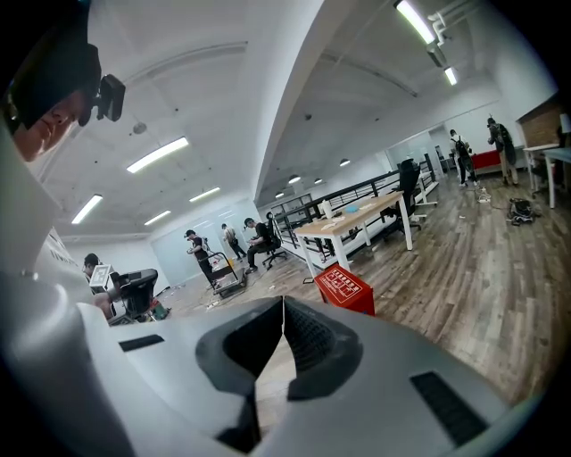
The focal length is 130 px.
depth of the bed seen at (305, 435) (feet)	no bed in this image
lens-to-point (260, 234) distance (feet)	9.8
red box pixel	(344, 290)
